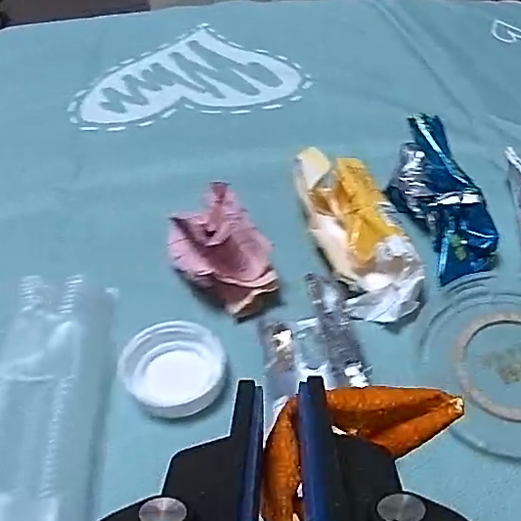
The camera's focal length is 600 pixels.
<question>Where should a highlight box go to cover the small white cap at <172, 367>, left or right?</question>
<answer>left</answer>
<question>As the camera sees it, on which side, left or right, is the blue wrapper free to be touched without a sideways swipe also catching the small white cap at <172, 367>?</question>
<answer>right</answer>
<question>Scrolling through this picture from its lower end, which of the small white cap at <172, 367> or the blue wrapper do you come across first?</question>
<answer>the small white cap</answer>
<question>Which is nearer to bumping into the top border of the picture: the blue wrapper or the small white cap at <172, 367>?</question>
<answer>the blue wrapper</answer>
